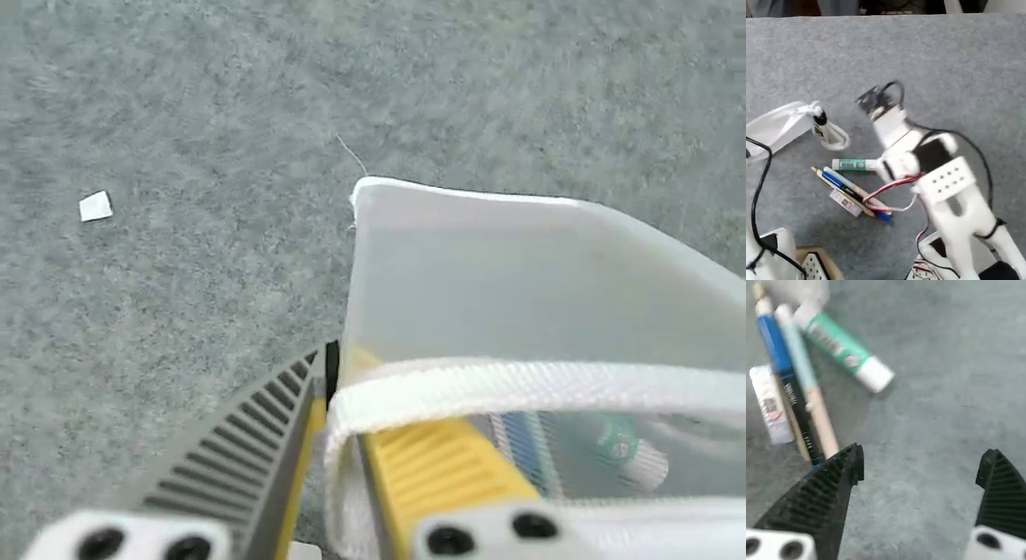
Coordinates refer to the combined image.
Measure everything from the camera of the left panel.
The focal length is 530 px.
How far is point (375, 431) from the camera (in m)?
0.099
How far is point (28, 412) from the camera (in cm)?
26.3
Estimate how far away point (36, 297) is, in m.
0.260
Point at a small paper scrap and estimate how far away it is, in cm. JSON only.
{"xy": [97, 206], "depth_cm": 26.0}
